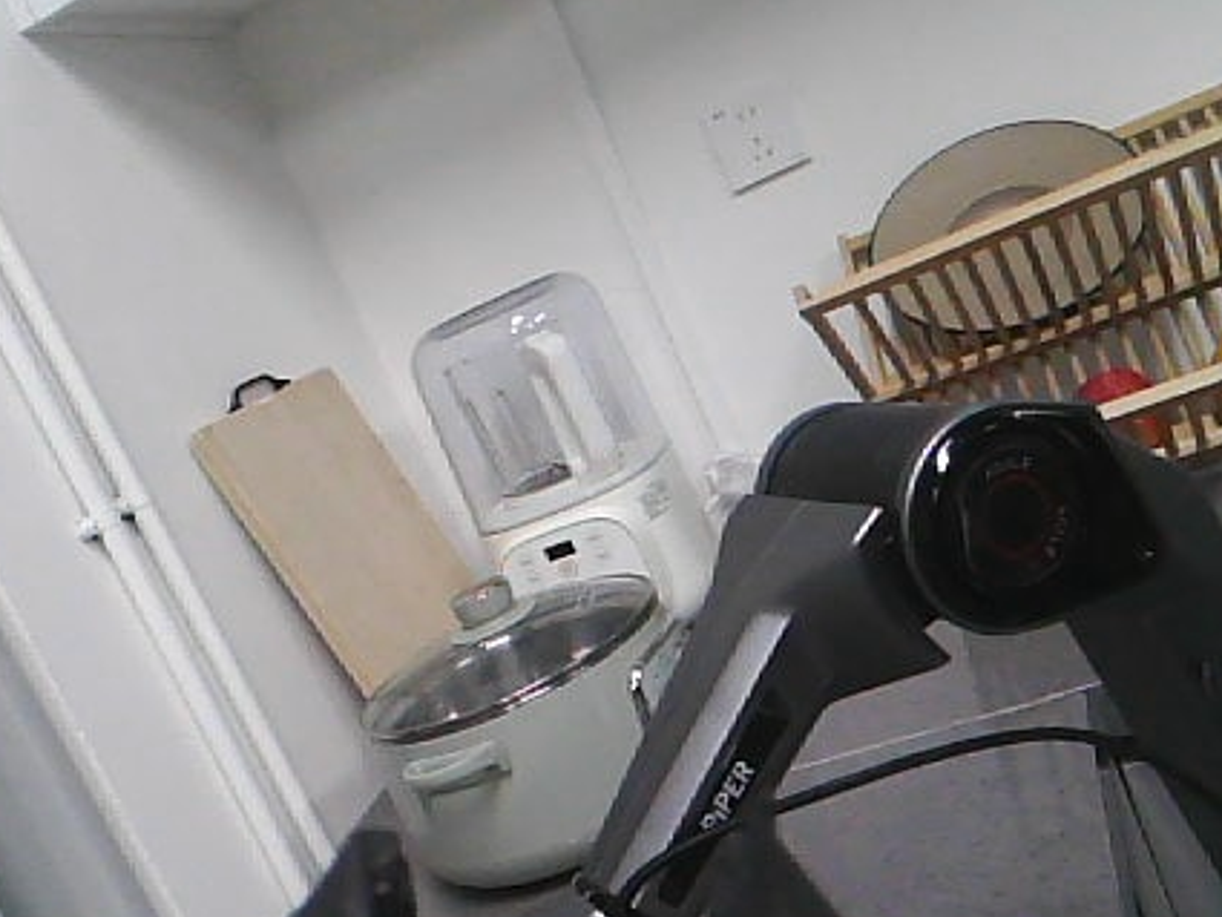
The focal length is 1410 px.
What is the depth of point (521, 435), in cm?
131.9
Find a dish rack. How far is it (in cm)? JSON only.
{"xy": [1163, 274], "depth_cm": 114.5}
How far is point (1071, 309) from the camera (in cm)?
116.3
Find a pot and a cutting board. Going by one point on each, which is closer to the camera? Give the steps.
Pot: at (516, 731), depth ≈ 90.6 cm
Cutting board: at (332, 513), depth ≈ 128.1 cm
Comparison: 90.6 < 128.1
Answer: pot
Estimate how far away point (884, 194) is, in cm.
130.8
